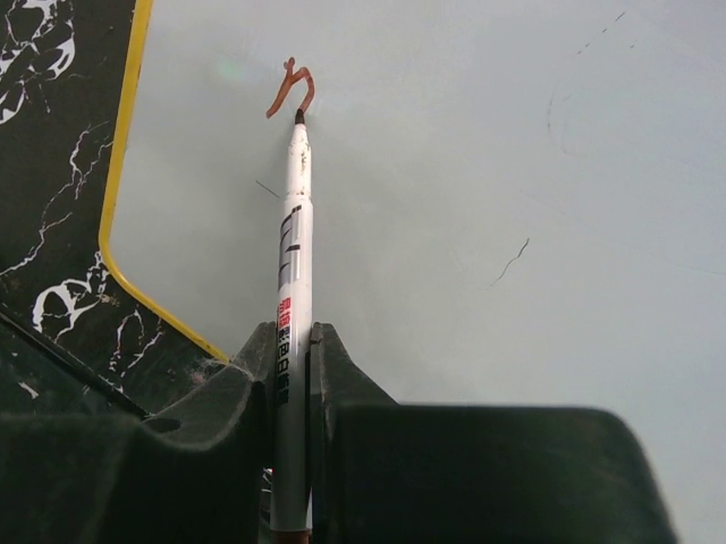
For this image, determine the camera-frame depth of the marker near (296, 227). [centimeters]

14.2cm

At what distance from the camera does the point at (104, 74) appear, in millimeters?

286mm

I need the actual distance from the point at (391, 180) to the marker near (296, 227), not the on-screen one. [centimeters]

3.8cm

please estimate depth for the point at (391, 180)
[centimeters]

16.1cm

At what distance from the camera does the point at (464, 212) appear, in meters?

0.159m

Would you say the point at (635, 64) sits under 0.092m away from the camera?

no

